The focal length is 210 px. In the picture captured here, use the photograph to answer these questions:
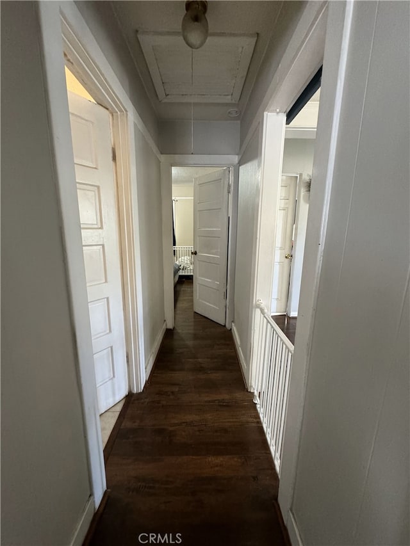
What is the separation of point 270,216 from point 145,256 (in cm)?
113

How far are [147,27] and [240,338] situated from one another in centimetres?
256

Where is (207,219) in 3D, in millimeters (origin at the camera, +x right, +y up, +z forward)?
(42, 793, 3062)

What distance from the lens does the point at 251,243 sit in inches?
71.4

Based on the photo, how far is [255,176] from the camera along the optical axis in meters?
1.67

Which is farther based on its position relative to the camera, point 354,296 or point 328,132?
point 328,132

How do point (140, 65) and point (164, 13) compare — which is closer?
point (164, 13)

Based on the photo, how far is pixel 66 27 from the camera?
2.58ft

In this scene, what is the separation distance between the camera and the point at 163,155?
2.59m

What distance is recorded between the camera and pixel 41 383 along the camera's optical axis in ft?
2.25

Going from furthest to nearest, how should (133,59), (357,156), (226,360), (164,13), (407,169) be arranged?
(226,360)
(133,59)
(164,13)
(357,156)
(407,169)

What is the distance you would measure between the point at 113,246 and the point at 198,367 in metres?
1.46

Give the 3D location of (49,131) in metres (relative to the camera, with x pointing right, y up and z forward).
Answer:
(-0.53, 0.48, 0.71)

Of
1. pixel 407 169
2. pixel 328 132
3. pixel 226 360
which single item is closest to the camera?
pixel 407 169

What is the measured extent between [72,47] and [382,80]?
1.15 m

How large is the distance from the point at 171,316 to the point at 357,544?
2.59m

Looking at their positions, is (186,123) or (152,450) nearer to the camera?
(152,450)

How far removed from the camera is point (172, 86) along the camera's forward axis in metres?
1.88

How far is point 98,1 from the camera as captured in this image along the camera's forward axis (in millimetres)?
1003

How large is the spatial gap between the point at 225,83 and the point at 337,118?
1681mm

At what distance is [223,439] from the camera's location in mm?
1407

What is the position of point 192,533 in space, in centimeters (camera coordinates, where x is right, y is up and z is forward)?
(-6, -122, 97)

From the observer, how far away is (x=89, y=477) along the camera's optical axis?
3.24 feet
